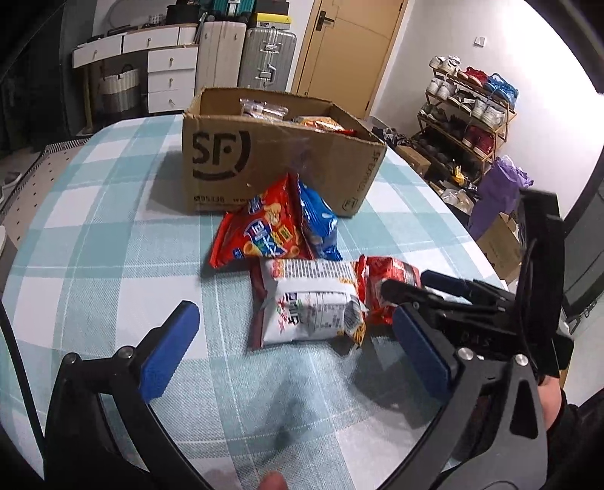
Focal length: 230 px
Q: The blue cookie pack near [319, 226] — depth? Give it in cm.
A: approx. 23.5cm
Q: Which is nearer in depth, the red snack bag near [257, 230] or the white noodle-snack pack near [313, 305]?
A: the white noodle-snack pack
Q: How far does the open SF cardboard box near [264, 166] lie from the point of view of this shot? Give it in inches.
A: approx. 10.1in
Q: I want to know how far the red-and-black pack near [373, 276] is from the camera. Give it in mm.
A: approx. 264mm
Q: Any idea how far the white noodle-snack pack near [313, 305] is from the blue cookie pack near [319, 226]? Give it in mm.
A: approx. 83mm
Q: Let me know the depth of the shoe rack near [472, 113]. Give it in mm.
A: approx. 1271mm
